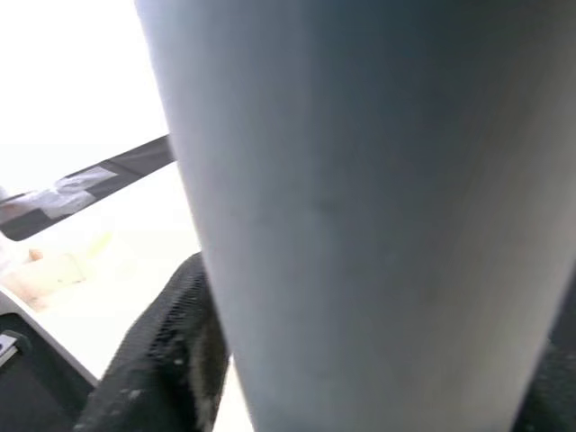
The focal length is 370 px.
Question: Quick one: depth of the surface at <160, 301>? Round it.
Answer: 0.07 m

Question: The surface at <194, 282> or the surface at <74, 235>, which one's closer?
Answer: the surface at <194, 282>

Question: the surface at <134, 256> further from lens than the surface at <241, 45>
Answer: yes

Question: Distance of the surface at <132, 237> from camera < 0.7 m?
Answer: yes

